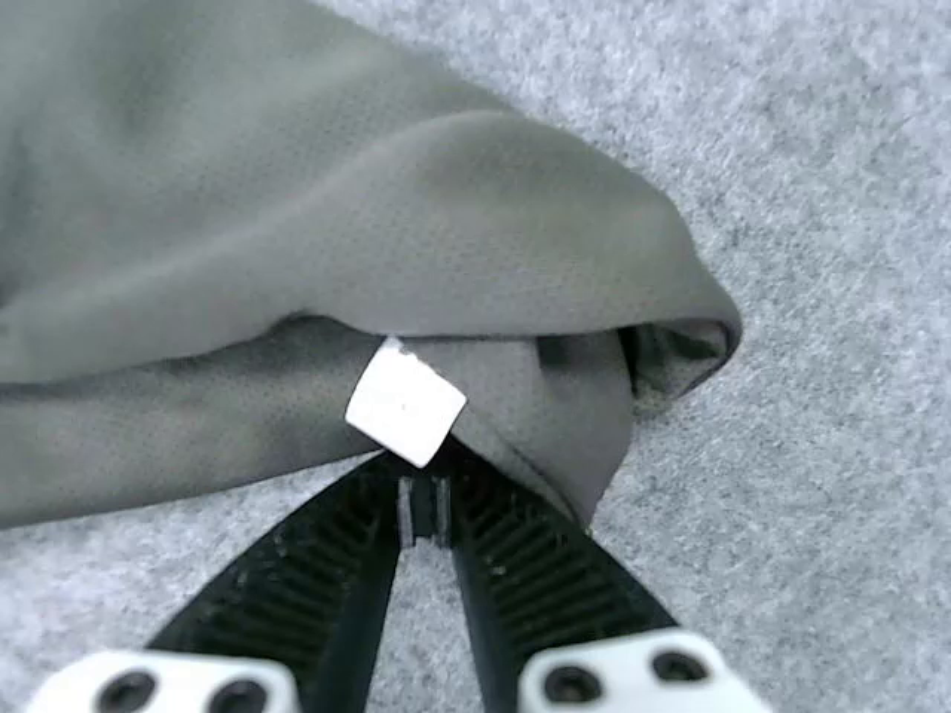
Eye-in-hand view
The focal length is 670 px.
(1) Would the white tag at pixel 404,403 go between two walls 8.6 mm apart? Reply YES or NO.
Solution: NO
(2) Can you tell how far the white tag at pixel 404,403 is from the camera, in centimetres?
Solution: 13.7 cm
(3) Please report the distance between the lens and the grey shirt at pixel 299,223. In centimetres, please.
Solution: 12.1 cm
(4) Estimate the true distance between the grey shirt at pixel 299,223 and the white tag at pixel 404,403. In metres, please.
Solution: 0.041 m
